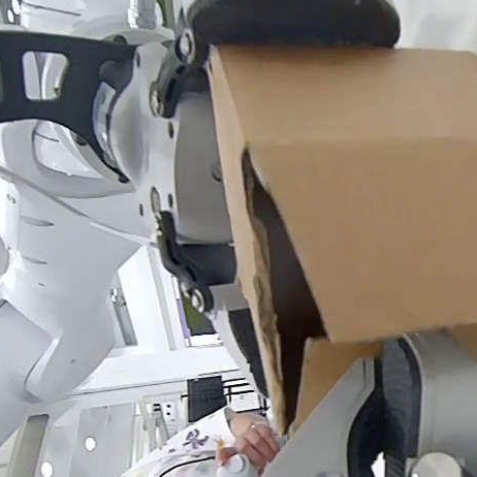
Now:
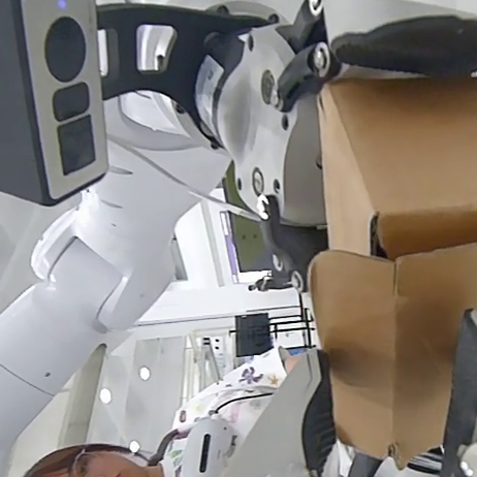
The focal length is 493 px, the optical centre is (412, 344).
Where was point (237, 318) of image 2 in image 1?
[189, 382]
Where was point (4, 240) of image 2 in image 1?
out of view
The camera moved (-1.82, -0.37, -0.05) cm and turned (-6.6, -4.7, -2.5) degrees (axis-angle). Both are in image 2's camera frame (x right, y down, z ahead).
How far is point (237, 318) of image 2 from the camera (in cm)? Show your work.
In image 1: (189, 382)
Lens distortion: small
Corrected for the turn = (189, 382) rotated by (6.6, 4.7, 2.5) degrees = (236, 316)
Shift in y = 316 − 318 = -2 px, too small to triangulate
Estimated depth ≈ 501.9 cm
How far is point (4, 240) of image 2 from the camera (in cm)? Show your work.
In image 1: out of view, so can't triangulate
Estimated depth ≈ 474.1 cm
